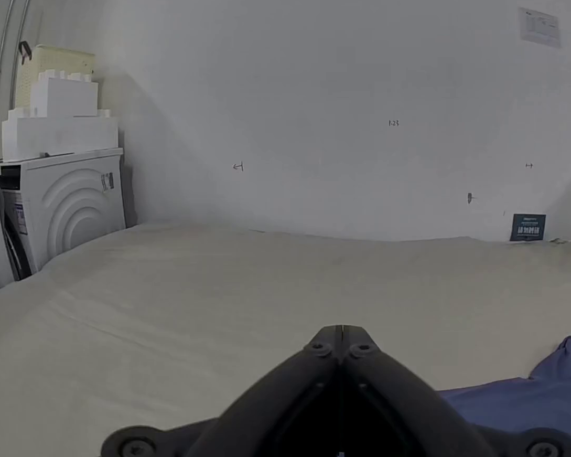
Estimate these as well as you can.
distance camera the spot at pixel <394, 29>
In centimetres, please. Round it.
93 centimeters
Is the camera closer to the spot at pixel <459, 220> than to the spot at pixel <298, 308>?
No
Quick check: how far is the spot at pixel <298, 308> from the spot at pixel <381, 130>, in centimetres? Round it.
77 centimeters
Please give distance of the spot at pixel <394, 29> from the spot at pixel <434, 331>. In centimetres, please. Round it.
108 centimeters
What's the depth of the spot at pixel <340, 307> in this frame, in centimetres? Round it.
66 centimeters
